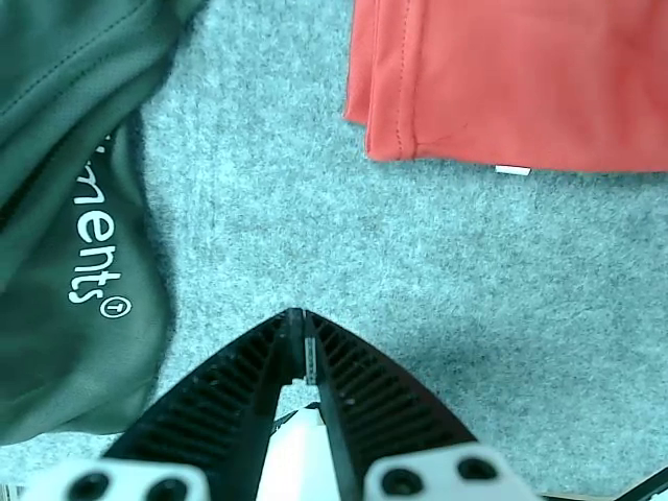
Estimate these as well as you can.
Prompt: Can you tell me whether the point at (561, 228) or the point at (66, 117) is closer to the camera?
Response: The point at (66, 117)

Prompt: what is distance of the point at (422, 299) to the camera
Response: 22.5 centimetres

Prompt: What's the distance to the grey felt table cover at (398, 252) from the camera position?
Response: 21.5 centimetres

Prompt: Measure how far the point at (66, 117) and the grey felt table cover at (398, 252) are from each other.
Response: 14.1 centimetres

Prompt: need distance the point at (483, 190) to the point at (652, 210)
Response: 7.6 centimetres

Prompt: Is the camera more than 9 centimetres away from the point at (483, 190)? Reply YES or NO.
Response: YES

